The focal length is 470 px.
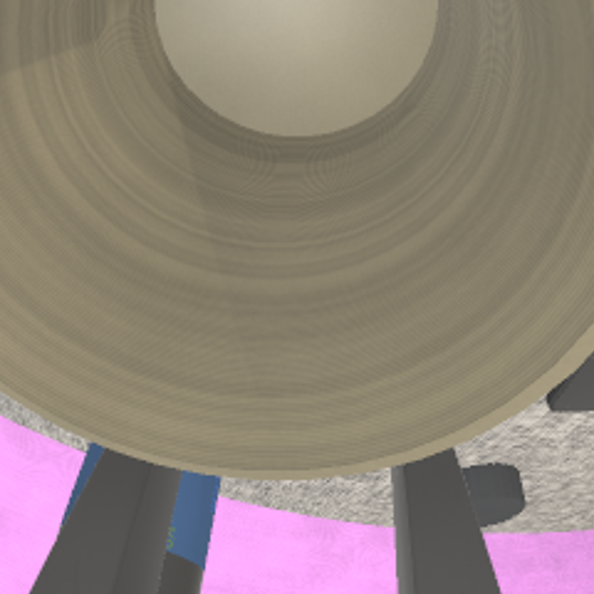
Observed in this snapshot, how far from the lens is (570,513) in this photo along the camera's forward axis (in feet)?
1.14

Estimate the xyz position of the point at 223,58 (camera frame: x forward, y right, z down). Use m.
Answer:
(0.115, -0.021, -0.063)

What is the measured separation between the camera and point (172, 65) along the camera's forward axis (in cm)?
11.7

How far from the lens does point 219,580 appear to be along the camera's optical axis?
0.51 metres

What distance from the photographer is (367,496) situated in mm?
308

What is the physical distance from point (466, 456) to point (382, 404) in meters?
0.24

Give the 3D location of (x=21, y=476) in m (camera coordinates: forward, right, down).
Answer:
(0.502, -0.341, 0.239)

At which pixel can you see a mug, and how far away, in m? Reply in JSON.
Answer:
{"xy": [258, 45], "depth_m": 0.112}

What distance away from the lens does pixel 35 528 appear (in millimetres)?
469

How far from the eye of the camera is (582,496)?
1.050 feet

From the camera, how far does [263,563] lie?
54.7 cm

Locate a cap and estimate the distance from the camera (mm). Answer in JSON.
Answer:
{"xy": [493, 491], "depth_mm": 254}

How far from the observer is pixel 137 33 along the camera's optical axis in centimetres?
9.9
